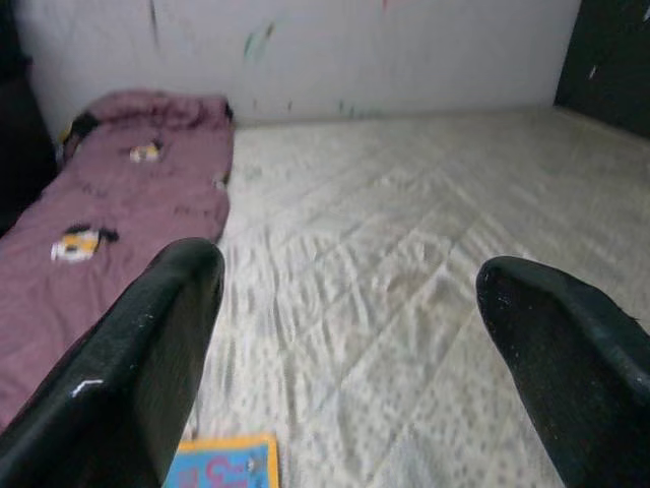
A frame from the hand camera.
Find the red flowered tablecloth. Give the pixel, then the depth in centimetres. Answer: I can't tell, because I don't see any red flowered tablecloth.
Based on this photo, what's the distance between the spot at pixel 450,146 and the spot at pixel 86,162? Tell me briefly. Answer: Somewhere around 99.5 cm.
Is there a book in this image? Return a boolean. Answer: true
